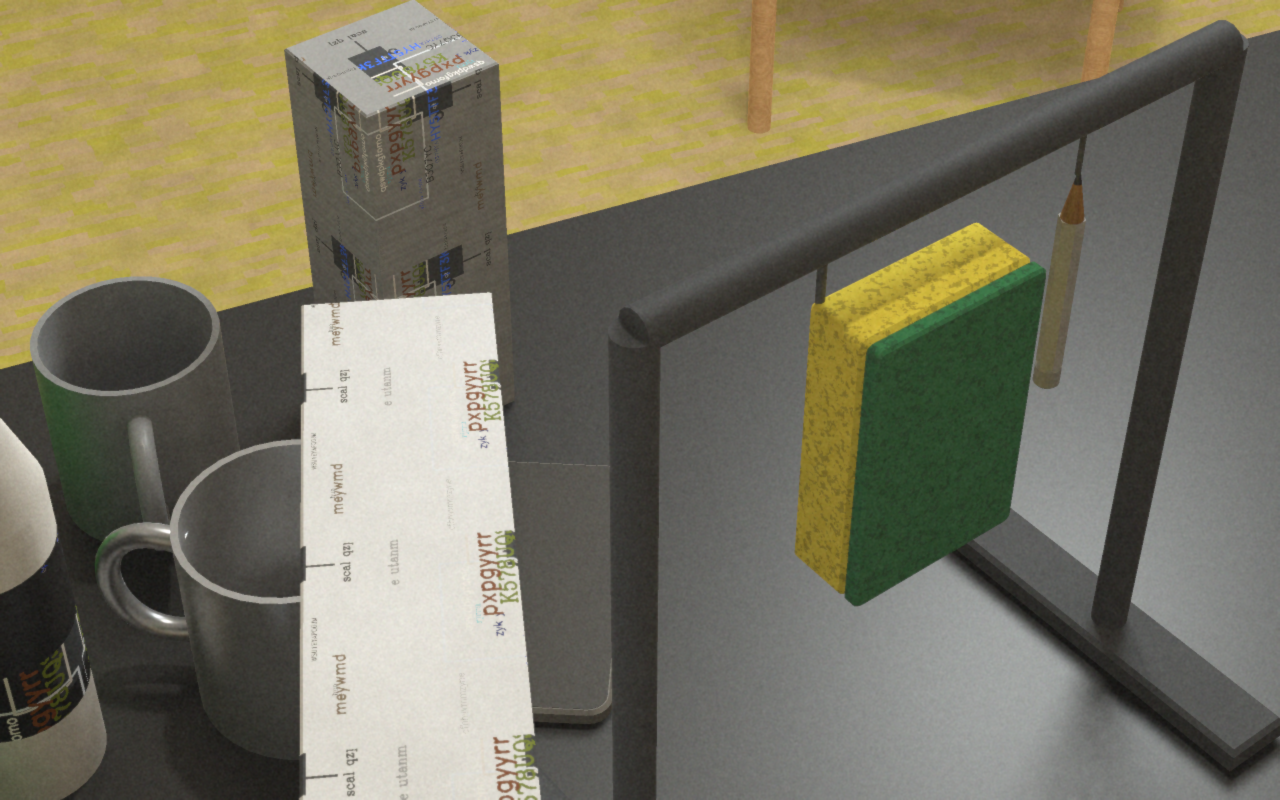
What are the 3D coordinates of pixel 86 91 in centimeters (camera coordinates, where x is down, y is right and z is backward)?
(-37.6, -67.5, -273.0)

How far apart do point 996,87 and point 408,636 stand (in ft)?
7.530

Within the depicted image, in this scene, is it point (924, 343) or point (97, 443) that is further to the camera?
point (97, 443)

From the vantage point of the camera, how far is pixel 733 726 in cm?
88.8

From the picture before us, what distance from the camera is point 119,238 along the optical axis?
2.509 meters

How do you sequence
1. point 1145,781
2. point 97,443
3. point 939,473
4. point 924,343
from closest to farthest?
point 924,343 → point 939,473 → point 1145,781 → point 97,443

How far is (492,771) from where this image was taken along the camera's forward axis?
0.510 metres

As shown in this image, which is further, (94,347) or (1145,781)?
(94,347)

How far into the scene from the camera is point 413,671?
0.532 meters

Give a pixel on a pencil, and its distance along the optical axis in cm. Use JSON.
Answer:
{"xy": [1060, 289], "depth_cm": 74.8}

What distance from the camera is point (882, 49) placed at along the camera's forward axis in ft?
9.195

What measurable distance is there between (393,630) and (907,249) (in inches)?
24.55

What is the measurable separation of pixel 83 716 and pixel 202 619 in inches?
2.42

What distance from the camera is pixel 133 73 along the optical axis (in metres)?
2.760

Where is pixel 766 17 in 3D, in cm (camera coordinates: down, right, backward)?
(-43.7, 14.5, -255.9)

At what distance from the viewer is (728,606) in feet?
3.073

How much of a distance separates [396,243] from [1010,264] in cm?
32.8

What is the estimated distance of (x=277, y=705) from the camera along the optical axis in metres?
0.854

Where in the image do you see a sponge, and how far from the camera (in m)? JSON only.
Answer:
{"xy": [915, 410], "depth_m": 0.679}
